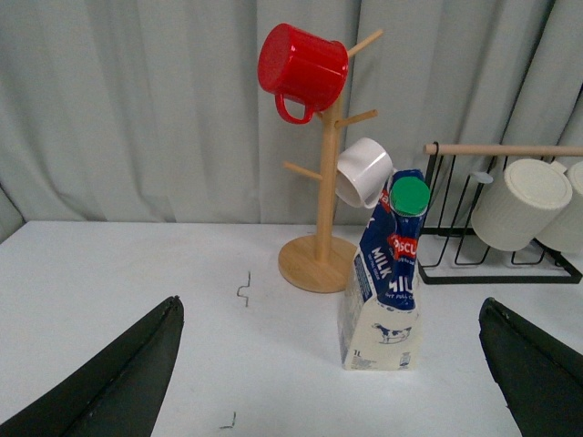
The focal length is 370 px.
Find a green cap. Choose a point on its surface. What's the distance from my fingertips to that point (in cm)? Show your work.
Where the fingertips would meet: pixel (323, 300), depth ≈ 10.2 cm
Green cap: pixel (410, 191), depth ≈ 29.1 cm
Ahead = object depth - fingertip depth = 29.1 - 10.2 = 18.9 cm
Right of the fingertips ≈ 8.6 cm
Down from the fingertips ≈ -4.7 cm
Straight-line distance = √(ahead² + right² + down²) = √(18.9² + 8.6² + (-4.7)²) = 21.3 cm
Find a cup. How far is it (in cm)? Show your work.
Pixel: (302, 67)
Edges: (284, 119), (313, 35)
Size in the image = √((313 - 284)² + (119 - 35)²) = 89 px
Real size ≈ 8.4 cm
Depth = focal length · real size / size in the image = 370 · 8.4 / 89 = 34.9 cm
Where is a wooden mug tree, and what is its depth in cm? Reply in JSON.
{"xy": [314, 261], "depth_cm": 51.8}
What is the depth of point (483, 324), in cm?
9.9
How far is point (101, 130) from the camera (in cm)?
50.3
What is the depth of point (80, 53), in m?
0.44
